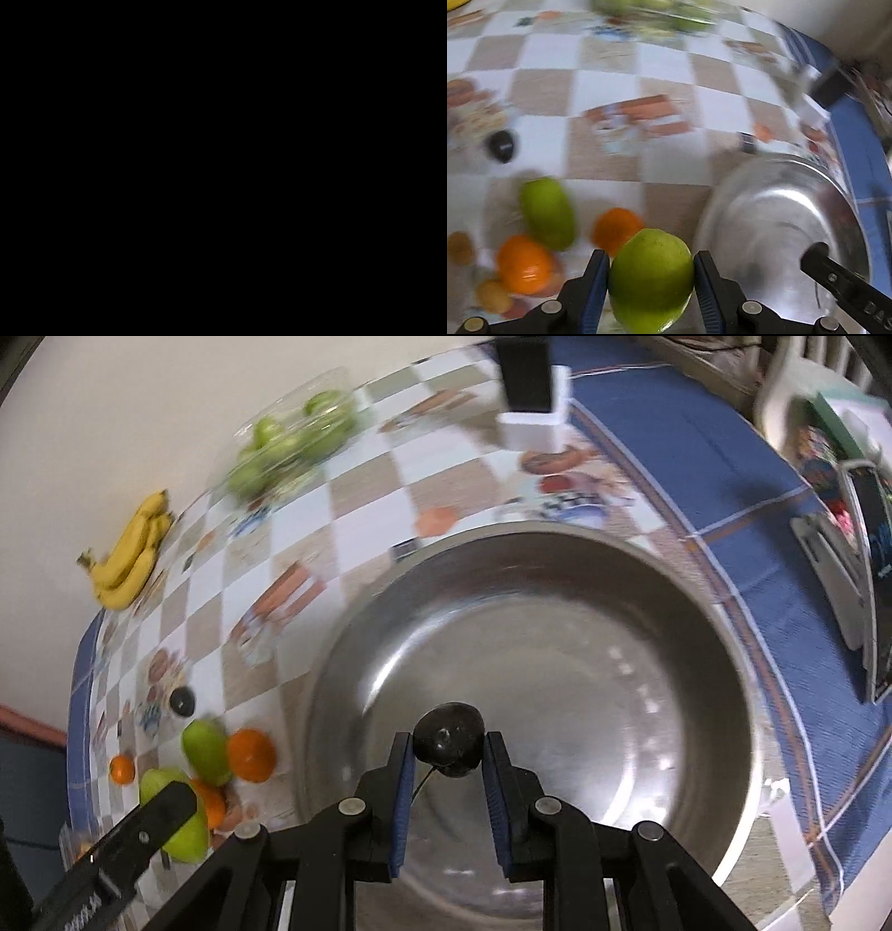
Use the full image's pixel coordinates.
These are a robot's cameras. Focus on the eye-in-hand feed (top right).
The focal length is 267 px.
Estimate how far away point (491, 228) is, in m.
0.18
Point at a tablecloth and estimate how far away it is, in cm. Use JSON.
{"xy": [600, 89], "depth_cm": 25.1}
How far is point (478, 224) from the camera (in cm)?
18.0
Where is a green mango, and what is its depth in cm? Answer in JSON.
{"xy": [650, 283], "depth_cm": 9.9}
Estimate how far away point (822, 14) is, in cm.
39.8
